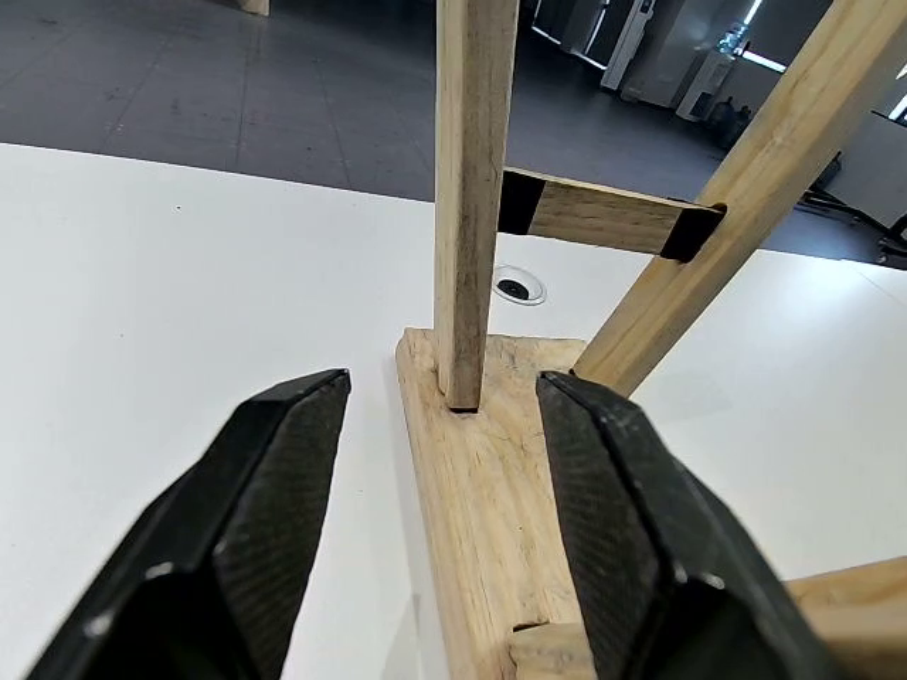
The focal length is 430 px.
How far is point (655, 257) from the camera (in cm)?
20.4
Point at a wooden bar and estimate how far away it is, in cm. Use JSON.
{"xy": [852, 57], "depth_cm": 13.5}
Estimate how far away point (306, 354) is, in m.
0.257
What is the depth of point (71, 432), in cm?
18.7
